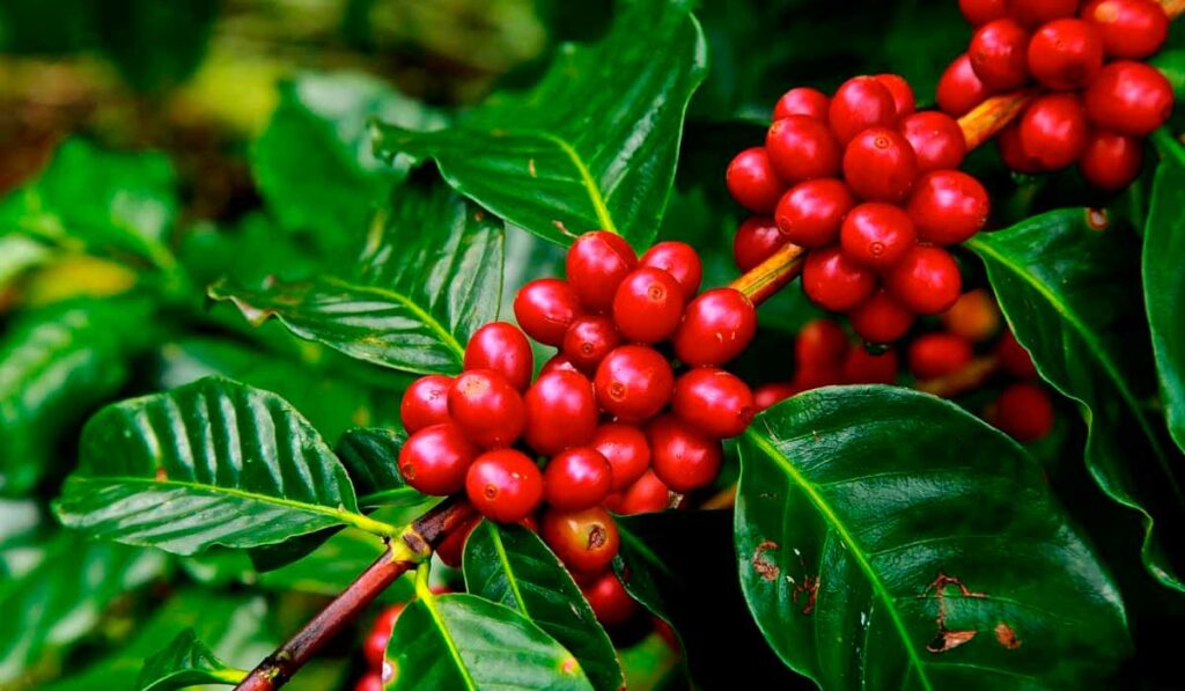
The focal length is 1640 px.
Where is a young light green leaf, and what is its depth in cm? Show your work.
Position in the image: (206, 473)
Endpoints: (76, 471), (348, 478)
Apparent size = √((348 - 76)² + (478 - 471)²) = 272 px
Physical size ≈ 4.8 cm
Distance = focal length · physical size / apparent size = 1640 · 4.8 / 272 = 28.9 cm
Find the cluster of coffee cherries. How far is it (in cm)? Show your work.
Position in the image: (588, 405)
Endpoints: (442, 548), (730, 288)
Apparent size = √((730 - 442)² + (548 - 288)²) = 388 px
Physical size ≈ 6.5 cm
Distance = focal length · physical size / apparent size = 1640 · 6.5 / 388 = 27.5 cm
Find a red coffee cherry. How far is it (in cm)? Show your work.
Position in the image: (559, 412)
Endpoints: (543, 454), (576, 373)
Apparent size = √((576 - 543)² + (454 - 373)²) = 87 px
Physical size ≈ 1.4 cm
Distance = focal length · physical size / apparent size = 1640 · 1.4 / 87 = 26.4 cm
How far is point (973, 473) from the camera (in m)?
0.27
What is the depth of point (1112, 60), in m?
0.30
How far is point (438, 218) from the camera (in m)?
0.33
